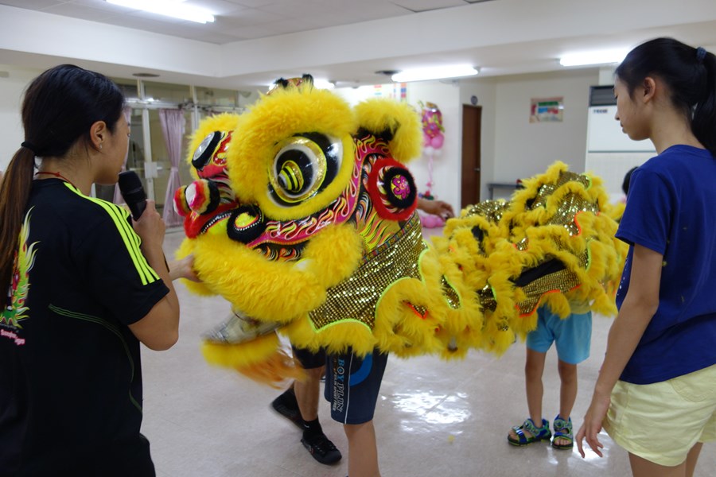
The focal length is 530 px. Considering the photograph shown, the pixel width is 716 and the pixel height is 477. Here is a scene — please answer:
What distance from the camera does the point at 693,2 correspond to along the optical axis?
4.68 m

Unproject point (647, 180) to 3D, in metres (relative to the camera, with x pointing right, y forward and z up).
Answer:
(0.61, 1.11, 0.12)

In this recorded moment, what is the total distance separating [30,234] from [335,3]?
17.2ft

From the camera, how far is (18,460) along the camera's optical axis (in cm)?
100

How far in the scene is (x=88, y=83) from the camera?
105 cm

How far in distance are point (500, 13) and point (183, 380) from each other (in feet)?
15.8

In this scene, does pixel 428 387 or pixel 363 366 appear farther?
pixel 428 387

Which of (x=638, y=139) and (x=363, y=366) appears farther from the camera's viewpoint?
(x=363, y=366)

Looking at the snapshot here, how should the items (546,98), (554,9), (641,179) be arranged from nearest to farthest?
(641,179), (554,9), (546,98)

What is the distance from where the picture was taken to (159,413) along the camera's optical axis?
261 cm

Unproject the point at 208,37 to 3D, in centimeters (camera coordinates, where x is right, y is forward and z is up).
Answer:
(-207, 734, 277)

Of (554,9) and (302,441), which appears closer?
(302,441)

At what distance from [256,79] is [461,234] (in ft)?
22.7

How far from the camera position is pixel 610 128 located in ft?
22.3

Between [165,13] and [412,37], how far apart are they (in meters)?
2.75

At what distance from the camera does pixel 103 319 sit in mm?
1040

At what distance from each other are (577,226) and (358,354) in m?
1.01

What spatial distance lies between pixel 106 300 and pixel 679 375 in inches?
47.1

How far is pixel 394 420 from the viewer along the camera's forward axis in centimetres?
253

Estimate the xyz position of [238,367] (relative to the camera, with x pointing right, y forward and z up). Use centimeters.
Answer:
(-36, 158, -38)

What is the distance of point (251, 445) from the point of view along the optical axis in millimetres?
2330

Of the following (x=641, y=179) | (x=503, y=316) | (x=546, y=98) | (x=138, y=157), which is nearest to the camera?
(x=641, y=179)

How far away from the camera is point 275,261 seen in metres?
1.48
